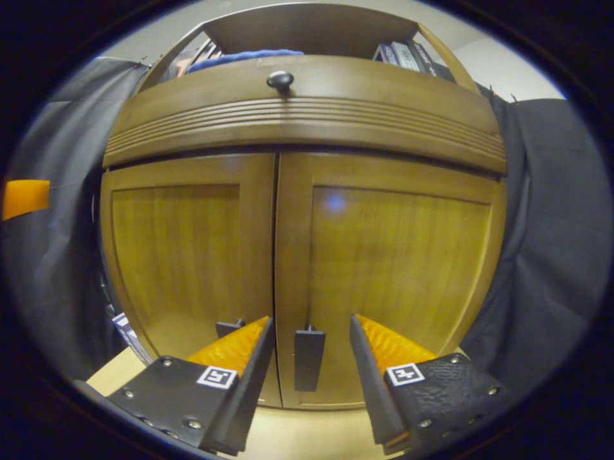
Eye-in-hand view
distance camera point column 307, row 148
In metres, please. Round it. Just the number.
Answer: 0.17
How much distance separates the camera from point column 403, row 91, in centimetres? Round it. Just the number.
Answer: 15
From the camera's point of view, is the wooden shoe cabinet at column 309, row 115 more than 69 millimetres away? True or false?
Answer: True
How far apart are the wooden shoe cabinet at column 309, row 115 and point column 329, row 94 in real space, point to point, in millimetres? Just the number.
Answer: 34
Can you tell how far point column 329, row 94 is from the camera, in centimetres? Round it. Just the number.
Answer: 15
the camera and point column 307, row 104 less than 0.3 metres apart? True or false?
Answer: True
